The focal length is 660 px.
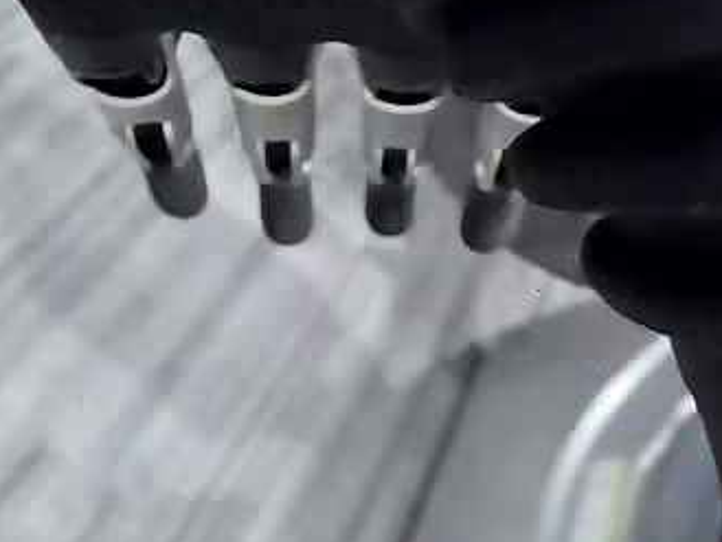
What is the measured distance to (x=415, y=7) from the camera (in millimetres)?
72

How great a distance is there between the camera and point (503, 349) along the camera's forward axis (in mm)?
836

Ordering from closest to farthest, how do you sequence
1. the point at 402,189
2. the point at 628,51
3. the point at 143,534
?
1. the point at 628,51
2. the point at 402,189
3. the point at 143,534

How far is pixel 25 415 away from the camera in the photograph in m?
0.513

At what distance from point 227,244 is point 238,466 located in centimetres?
22.6

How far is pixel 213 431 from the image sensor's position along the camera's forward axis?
60.3 cm

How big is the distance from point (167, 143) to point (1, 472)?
1.462 ft

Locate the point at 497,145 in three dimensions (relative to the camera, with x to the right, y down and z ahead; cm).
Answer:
(2.7, -2.4, 13.6)

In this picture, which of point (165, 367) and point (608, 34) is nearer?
point (608, 34)

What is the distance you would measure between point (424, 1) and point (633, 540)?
532mm

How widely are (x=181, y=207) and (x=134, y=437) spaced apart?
1.426 ft

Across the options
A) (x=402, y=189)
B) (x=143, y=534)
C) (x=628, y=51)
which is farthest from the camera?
(x=143, y=534)

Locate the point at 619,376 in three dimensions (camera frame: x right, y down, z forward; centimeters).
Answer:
(24.9, 10.3, 63.8)

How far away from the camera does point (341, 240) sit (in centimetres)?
78.3

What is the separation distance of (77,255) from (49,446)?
0.554 ft

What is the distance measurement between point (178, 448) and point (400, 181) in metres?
0.479

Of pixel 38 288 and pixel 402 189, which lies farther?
pixel 38 288

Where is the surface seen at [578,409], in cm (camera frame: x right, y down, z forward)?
(21.6, 13.9, 65.2)

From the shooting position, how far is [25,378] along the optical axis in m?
0.522

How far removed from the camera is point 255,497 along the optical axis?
1.982 feet

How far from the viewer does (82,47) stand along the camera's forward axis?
11.4 centimetres

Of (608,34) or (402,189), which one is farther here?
(402,189)

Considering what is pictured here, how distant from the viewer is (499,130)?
0.427ft
